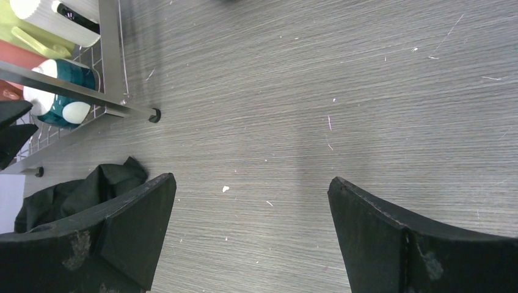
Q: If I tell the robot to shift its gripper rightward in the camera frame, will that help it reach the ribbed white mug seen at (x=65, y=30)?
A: No.
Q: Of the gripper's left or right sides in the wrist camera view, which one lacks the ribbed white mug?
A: Right.
